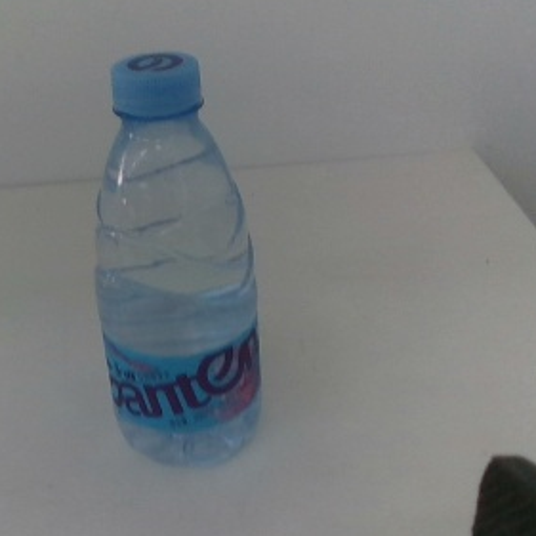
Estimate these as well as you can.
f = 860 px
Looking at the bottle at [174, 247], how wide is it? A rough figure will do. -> 61 millimetres
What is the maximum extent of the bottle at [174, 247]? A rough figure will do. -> 166 millimetres
